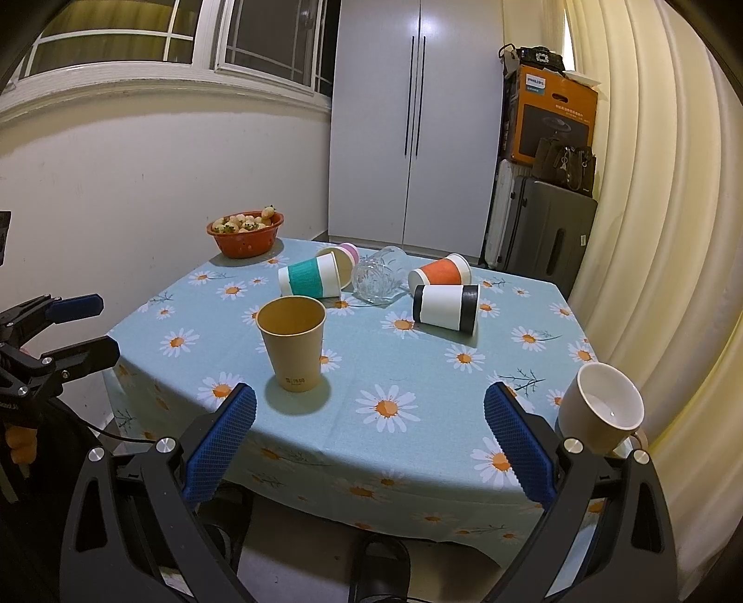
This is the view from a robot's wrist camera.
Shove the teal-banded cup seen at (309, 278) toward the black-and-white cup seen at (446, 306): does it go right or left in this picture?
right
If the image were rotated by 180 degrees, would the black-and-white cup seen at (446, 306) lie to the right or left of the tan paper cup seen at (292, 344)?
left
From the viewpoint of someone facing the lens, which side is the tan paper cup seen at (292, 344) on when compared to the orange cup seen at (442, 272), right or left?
right
